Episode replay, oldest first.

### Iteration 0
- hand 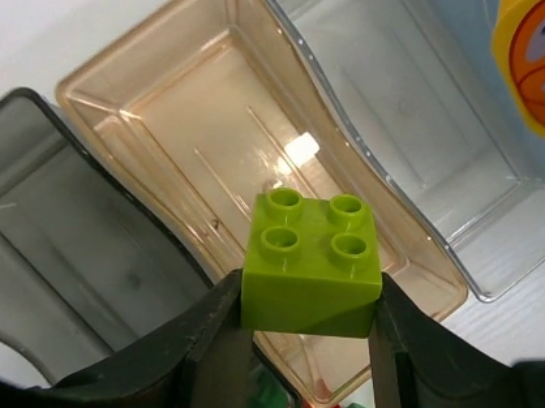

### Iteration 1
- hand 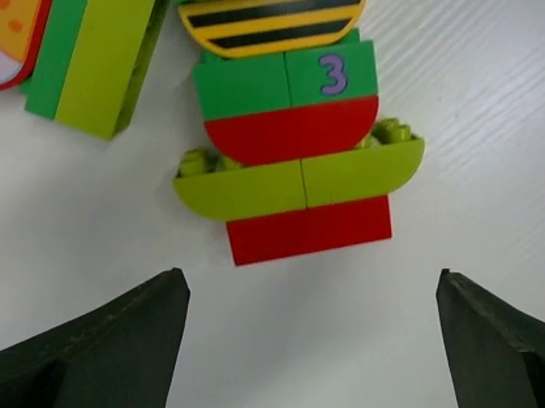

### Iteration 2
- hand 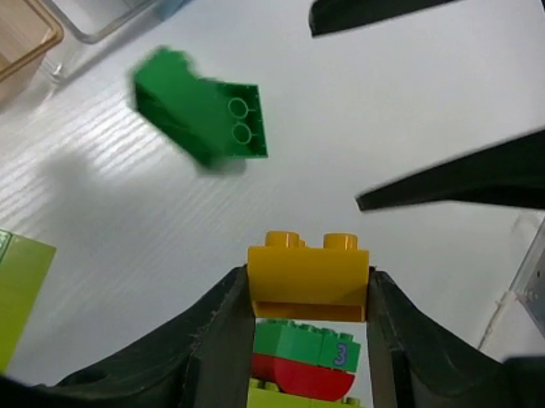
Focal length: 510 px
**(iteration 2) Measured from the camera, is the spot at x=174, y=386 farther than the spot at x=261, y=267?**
no

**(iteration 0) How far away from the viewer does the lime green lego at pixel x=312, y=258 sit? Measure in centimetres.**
11.7 cm


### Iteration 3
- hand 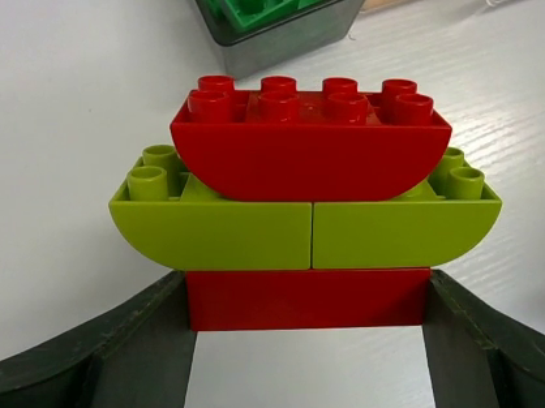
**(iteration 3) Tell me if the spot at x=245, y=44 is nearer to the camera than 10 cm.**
no

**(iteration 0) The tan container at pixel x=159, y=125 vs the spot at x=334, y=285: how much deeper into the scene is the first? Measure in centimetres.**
14.1 cm


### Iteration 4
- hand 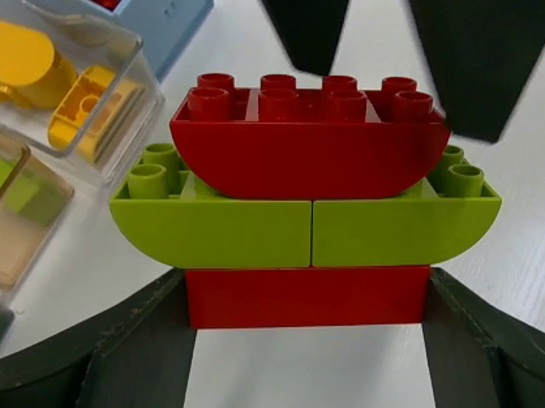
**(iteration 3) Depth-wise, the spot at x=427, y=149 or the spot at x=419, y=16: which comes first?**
the spot at x=427, y=149

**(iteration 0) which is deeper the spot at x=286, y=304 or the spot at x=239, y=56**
the spot at x=239, y=56


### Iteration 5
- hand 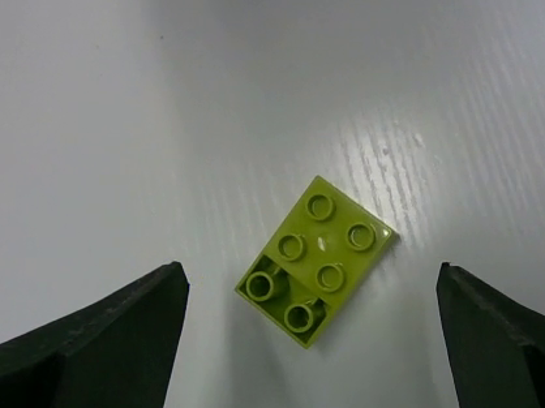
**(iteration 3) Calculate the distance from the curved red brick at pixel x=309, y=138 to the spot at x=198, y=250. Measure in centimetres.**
4.0 cm

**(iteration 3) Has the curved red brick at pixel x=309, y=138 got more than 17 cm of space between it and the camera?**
no

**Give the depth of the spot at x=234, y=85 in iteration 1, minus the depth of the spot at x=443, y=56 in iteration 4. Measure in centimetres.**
9.2 cm

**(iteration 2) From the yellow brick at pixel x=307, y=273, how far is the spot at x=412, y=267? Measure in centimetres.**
29.5 cm

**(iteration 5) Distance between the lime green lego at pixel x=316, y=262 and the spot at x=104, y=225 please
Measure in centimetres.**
9.0 cm

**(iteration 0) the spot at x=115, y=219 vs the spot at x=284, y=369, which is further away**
the spot at x=115, y=219

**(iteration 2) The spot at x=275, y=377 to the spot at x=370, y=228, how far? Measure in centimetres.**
14.4 cm

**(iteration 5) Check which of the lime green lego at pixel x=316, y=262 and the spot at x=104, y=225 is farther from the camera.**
the spot at x=104, y=225

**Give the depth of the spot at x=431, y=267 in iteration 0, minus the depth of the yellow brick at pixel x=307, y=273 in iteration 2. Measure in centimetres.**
9.4 cm

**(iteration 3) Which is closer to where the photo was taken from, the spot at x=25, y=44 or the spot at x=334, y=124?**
the spot at x=334, y=124

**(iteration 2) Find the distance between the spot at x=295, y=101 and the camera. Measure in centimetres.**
37.0 cm

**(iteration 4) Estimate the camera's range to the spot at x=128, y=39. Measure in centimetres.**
30.0 cm

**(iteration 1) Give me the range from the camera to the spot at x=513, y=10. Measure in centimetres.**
20.2 cm

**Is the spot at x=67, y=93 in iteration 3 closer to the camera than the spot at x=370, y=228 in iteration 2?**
yes

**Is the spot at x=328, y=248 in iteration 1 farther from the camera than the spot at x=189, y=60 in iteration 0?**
no

